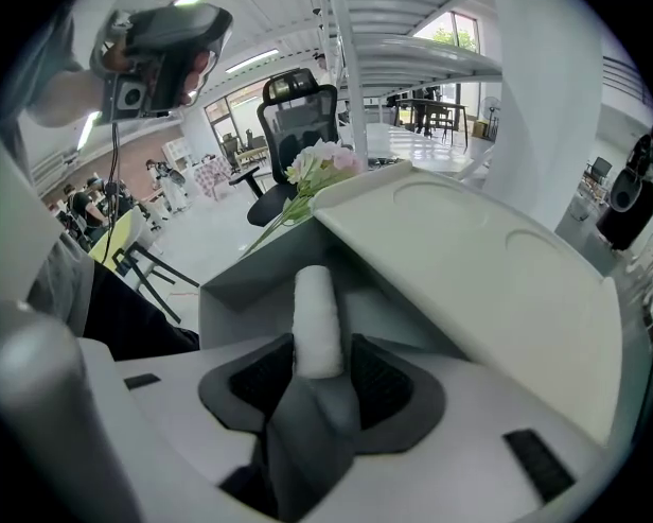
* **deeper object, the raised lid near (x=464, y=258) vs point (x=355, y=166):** Point (x=355, y=166).
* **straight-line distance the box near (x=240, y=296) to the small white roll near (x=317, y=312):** 8.3 cm.
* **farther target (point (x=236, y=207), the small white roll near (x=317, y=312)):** Point (x=236, y=207).
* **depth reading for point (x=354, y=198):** 13.3 cm.
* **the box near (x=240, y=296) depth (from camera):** 14.3 cm.
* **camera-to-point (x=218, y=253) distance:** 158.8 cm.
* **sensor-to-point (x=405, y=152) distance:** 61.9 cm.
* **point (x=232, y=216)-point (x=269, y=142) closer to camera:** Point (x=269, y=142).
